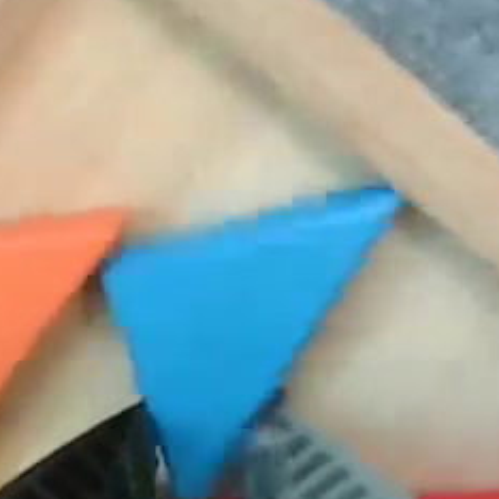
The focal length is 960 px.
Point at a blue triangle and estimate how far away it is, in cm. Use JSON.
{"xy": [220, 303], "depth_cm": 10.8}
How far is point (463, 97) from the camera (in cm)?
10.5
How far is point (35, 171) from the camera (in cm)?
11.0
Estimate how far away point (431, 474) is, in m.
0.121
